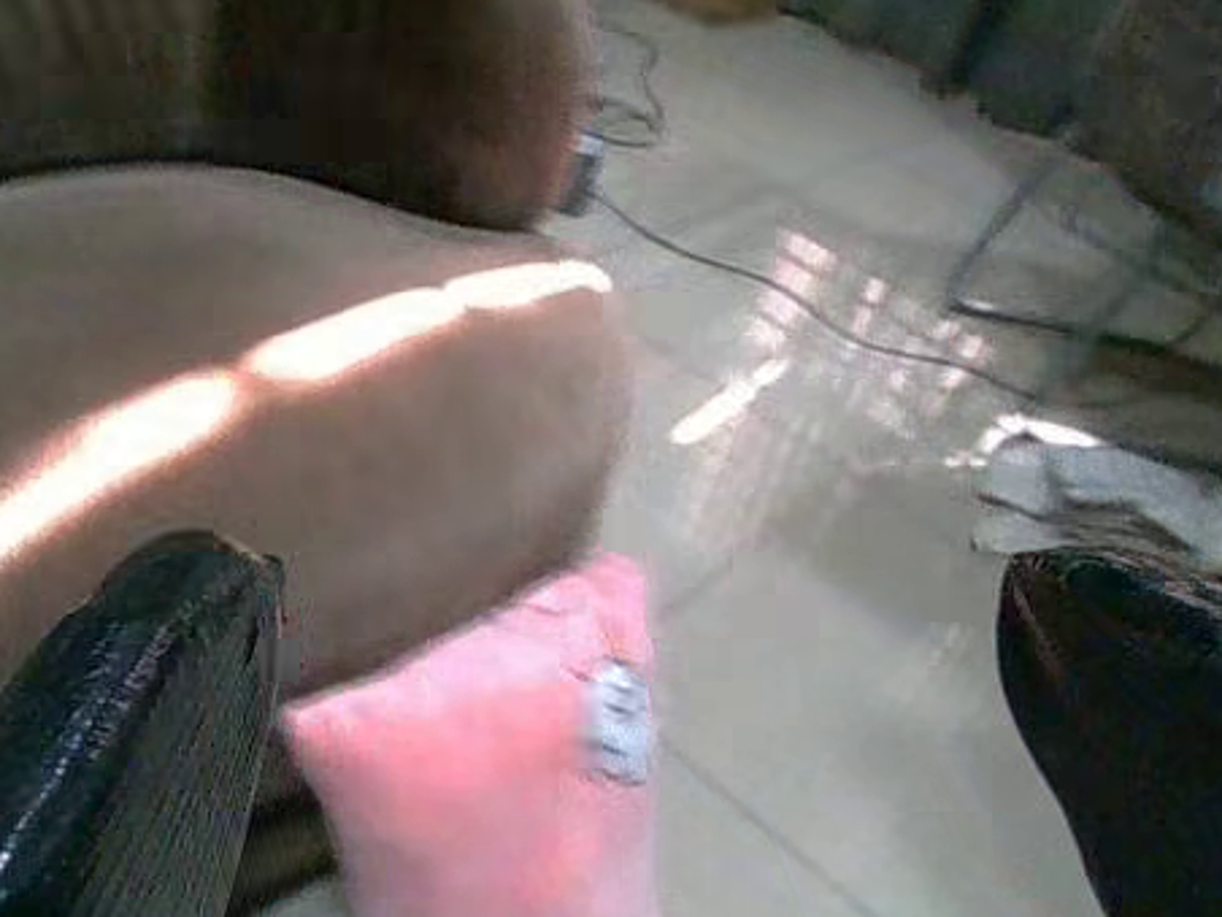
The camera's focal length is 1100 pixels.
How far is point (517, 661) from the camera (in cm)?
64.8
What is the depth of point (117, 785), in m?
0.07
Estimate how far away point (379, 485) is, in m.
0.66
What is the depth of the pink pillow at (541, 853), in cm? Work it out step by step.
True span: about 20.0 cm
Edges: (352, 905), (654, 823)
Span in pixels = sqrt((654 - 352)^2 + (905 - 823)^2) = 313 px
Distance from the camera = focal length * true span / span in pixels = 1100 * 20.0 / 313 = 70.3 cm
